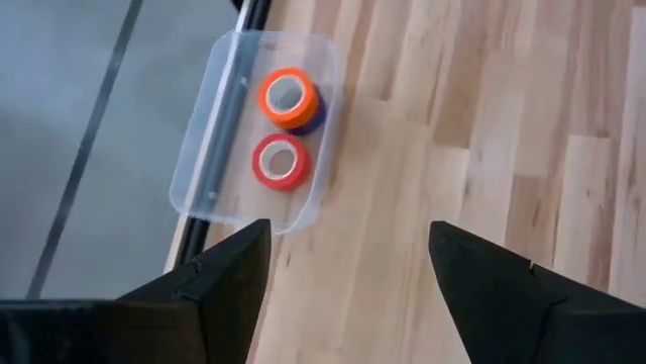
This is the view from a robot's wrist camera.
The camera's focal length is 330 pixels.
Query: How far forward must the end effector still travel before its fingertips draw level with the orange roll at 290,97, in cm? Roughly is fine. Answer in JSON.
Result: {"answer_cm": 27}
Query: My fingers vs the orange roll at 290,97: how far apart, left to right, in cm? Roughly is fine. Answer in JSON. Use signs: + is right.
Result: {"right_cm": -5}
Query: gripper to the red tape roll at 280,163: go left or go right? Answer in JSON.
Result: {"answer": "left"}
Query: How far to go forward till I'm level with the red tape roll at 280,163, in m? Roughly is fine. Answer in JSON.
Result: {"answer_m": 0.27}
